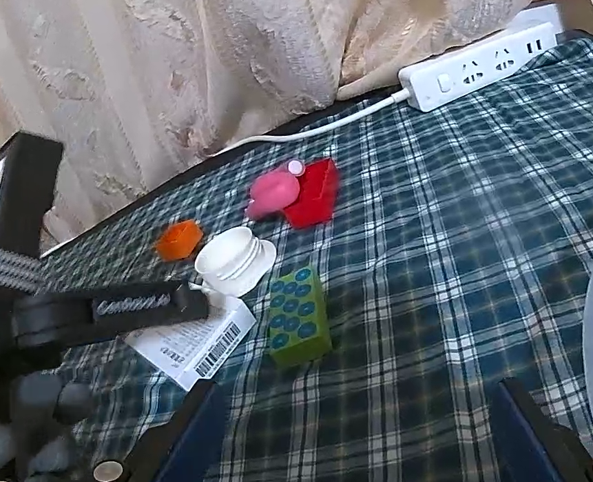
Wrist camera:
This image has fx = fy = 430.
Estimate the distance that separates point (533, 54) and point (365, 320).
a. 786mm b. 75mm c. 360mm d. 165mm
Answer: c. 360mm
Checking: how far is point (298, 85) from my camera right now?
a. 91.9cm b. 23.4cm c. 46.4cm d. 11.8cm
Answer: c. 46.4cm
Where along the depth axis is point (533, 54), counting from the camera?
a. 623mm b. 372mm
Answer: b. 372mm
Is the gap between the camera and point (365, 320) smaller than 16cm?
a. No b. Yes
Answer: a. No
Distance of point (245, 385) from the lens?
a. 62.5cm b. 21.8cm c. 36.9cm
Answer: b. 21.8cm
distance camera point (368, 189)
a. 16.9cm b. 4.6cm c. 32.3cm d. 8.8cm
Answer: c. 32.3cm
